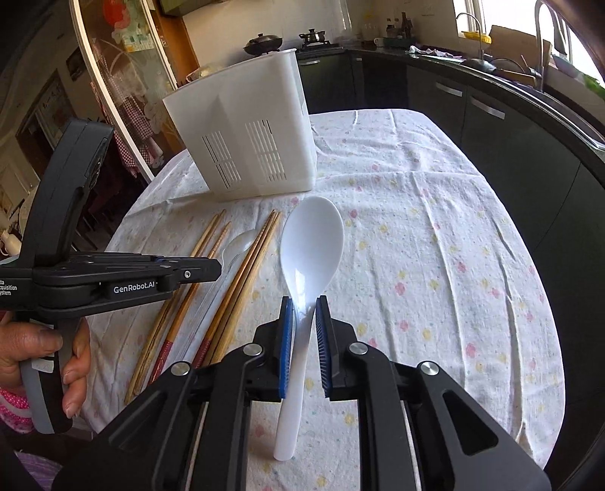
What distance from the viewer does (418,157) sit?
0.26 metres

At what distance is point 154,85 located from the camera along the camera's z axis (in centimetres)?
98.4

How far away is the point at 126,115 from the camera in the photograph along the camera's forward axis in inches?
33.75

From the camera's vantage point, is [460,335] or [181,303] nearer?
[460,335]

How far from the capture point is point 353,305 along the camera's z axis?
166 mm

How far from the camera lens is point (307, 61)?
4.247 feet

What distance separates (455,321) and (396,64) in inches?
43.51

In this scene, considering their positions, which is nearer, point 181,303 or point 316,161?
point 181,303

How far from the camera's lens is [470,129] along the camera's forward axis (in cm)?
47.8

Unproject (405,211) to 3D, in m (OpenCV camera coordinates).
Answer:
(0.103, -0.037, 0.211)

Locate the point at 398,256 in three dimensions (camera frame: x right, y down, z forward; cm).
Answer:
(8.2, 0.5, 18.3)

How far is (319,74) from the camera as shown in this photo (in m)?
1.38

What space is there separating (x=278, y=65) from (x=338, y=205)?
148mm

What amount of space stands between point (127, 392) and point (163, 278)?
0.495ft

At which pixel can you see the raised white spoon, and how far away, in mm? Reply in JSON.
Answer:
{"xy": [312, 242], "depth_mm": 132}

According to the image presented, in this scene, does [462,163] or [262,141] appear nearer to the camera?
[262,141]

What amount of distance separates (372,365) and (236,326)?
0.13 m

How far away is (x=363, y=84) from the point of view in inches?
49.25
